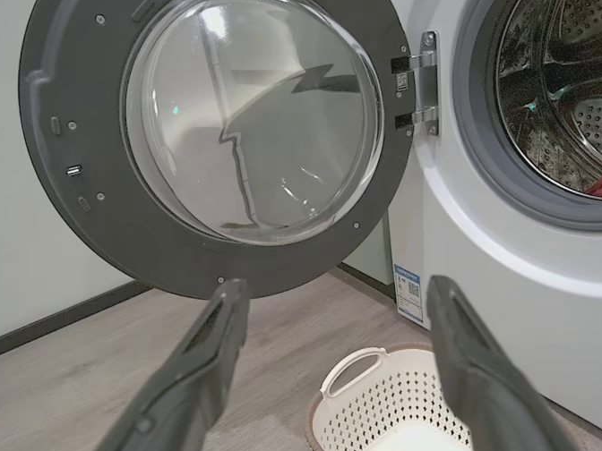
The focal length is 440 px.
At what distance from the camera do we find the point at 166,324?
3.549 ft

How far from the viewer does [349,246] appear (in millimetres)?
661

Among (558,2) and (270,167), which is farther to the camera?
(558,2)

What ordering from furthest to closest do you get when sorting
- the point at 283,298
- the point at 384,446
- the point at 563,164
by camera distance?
1. the point at 283,298
2. the point at 563,164
3. the point at 384,446

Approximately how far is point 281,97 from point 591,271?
44.3 centimetres

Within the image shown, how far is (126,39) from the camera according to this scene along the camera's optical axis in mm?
436

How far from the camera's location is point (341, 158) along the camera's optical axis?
22.14 inches

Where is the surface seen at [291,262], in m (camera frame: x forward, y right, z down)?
(0.625, -0.012, 0.054)

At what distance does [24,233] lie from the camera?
3.532ft

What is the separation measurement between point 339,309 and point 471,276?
391 millimetres

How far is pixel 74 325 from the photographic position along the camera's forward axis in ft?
3.817

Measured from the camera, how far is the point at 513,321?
25.85 inches

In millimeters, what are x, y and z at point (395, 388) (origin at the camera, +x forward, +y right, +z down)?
(661, 145, 251)

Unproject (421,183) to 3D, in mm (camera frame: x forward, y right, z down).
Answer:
(700, 197, -66)

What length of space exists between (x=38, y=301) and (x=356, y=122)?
3.292 feet

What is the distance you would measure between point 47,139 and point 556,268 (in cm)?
62.8

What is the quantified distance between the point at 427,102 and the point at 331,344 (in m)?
0.529

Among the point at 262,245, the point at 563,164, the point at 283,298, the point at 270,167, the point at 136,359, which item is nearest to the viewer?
the point at 270,167

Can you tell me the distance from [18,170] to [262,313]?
642 mm

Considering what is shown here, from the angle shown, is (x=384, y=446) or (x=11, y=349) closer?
(x=384, y=446)

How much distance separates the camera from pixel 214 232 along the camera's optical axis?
53.2cm

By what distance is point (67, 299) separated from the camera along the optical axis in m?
1.186

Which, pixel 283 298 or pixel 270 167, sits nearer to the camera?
pixel 270 167
